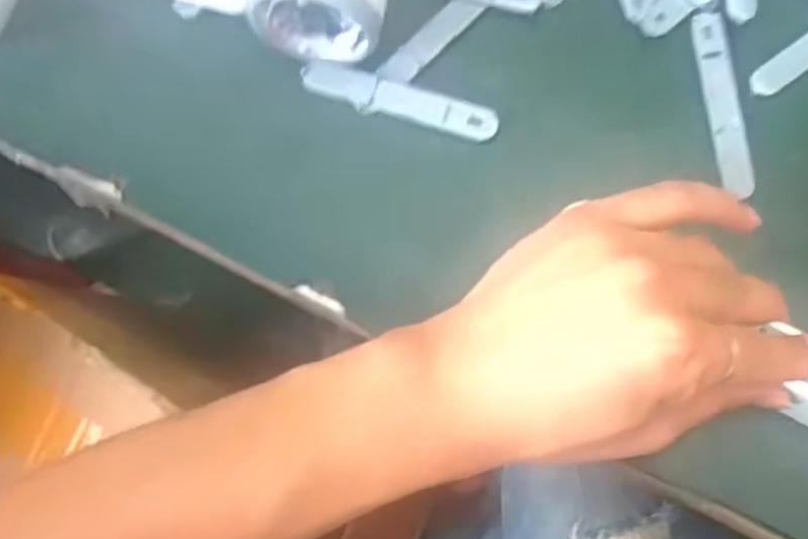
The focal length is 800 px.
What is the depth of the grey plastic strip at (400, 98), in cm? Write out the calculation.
Endpoints: (300, 73), (498, 131)
Physical span ≈ 9.7 cm
Span in the image = √((498 - 300)² + (131 - 73)²) = 206 px
Depth = focal length × physical span / span in the image = 800 × 9.7 / 206 = 37.7 cm
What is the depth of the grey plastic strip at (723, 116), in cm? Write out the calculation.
Endpoints: (704, 11), (741, 198)
Physical span ≈ 9.0 cm
Span in the image = √((741 - 704)² + (198 - 11)²) = 191 px
Depth = focal length × physical span / span in the image = 800 × 9.0 / 191 = 37.7 cm
